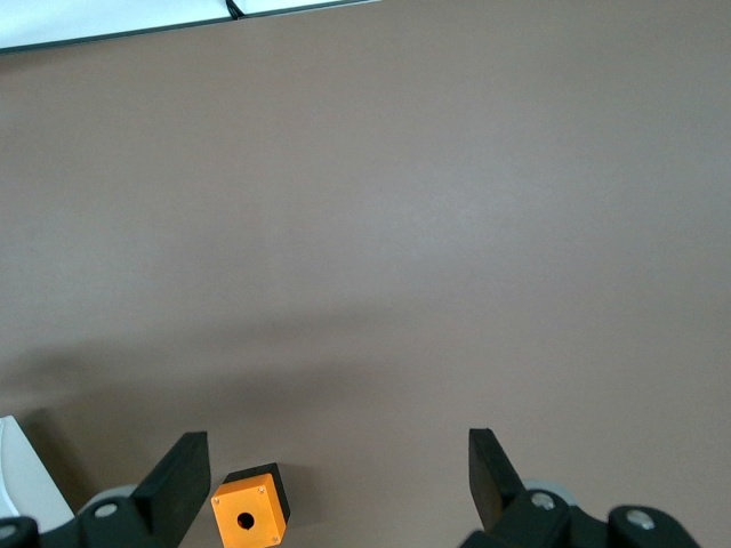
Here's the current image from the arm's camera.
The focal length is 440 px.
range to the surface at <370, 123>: 58.1 cm
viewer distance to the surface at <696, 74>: 56.4 cm
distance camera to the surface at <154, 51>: 58.6 cm
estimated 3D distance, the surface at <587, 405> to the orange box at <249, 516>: 46.6 cm
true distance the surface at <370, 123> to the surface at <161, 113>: 28.1 cm
